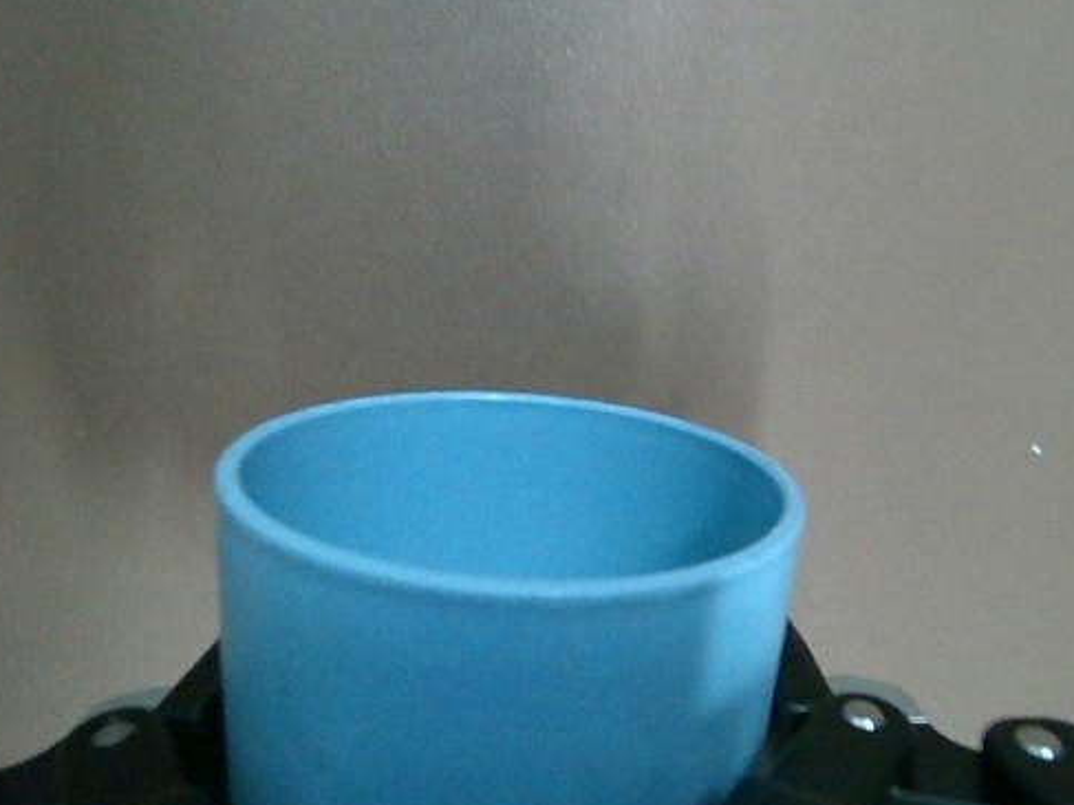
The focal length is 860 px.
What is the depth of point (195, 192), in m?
0.176
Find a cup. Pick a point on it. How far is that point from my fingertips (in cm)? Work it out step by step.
Where the fingertips would meet: pixel (516, 622), depth ~ 16.4 cm
Cup: pixel (506, 605), depth ~ 8.7 cm
Forward = object depth - fingertip depth = 8.7 - 16.4 = -7.7 cm
Right of the fingertips ~ 0.4 cm
Down from the fingertips ~ -3.0 cm
Total distance = sqrt(forward**2 + right**2 + down**2) = sqrt((-7.7)**2 + 0.4**2 + (-3.0)**2) = 8.3 cm
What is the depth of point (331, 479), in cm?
13.8
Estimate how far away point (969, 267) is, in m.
0.198
